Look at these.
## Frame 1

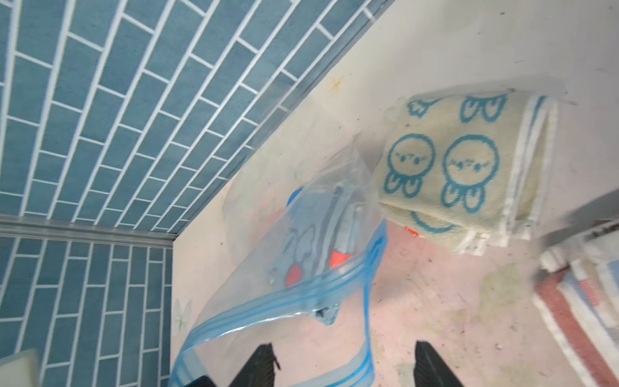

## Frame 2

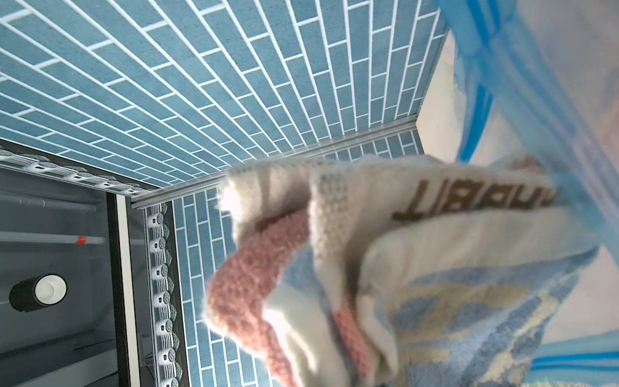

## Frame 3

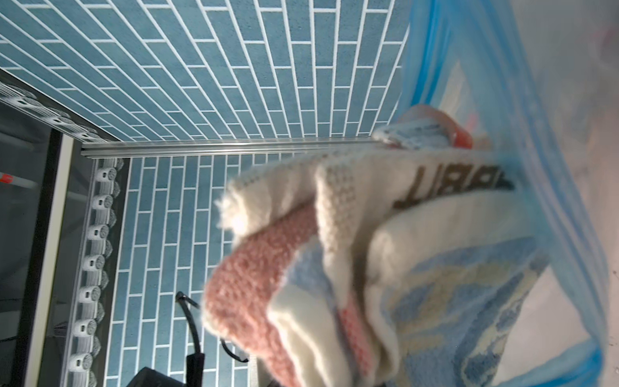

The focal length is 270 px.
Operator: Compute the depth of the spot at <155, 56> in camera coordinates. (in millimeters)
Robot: 522 millimeters
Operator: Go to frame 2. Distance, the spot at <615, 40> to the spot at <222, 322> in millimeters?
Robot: 326 millimeters
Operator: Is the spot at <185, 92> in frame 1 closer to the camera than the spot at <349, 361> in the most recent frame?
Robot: No
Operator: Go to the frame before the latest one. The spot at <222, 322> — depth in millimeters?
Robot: 84 millimeters
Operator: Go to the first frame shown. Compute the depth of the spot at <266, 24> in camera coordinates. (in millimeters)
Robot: 411 millimeters
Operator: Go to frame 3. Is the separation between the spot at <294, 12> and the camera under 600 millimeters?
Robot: Yes
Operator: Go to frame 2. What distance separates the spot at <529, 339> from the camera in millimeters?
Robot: 108 millimeters
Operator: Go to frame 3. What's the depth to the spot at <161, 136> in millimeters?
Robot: 821 millimeters
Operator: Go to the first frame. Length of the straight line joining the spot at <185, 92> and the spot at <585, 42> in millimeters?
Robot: 522 millimeters
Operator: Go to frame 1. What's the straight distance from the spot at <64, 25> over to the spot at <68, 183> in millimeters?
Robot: 341 millimeters
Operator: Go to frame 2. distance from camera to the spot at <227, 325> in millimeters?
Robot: 84 millimeters
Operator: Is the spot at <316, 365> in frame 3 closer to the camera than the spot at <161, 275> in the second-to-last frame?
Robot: Yes
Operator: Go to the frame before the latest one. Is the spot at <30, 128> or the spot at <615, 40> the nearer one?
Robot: The spot at <615, 40>
